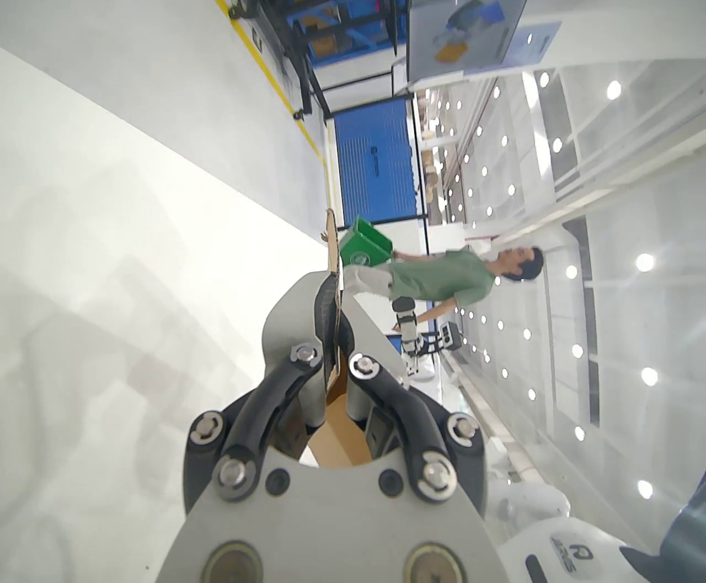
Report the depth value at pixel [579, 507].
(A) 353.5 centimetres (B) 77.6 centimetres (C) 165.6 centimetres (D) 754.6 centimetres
(A) 353.5 centimetres

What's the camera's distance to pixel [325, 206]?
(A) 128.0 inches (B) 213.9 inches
(A) 128.0 inches

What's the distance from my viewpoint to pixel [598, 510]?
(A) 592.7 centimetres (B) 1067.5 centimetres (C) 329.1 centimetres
(C) 329.1 centimetres

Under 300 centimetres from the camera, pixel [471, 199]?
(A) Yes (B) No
(B) No

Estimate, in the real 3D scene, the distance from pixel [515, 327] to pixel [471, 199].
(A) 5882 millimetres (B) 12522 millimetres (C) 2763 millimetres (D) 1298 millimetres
(C) 2763 millimetres

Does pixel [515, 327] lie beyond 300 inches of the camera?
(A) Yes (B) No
(B) No

